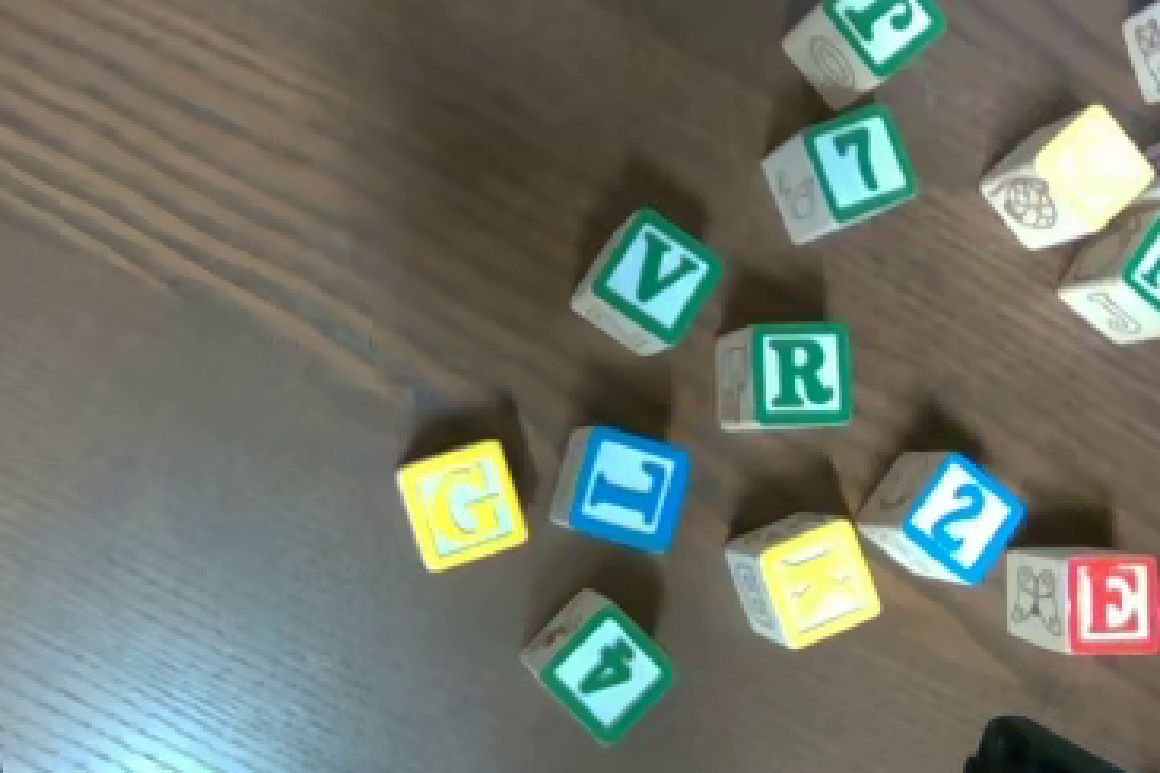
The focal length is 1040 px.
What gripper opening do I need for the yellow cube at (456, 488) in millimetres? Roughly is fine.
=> 30 millimeters
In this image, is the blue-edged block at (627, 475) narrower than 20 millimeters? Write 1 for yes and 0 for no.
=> 0
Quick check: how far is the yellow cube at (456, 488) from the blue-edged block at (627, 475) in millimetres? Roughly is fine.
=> 49 millimeters
